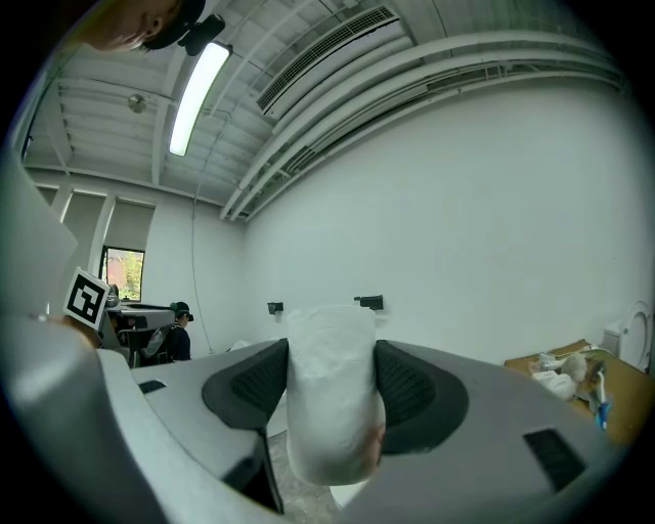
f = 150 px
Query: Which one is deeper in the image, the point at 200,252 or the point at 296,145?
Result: The point at 200,252.
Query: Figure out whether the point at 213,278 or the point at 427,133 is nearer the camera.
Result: Closer: the point at 427,133
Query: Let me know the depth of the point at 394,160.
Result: 1.05 m.
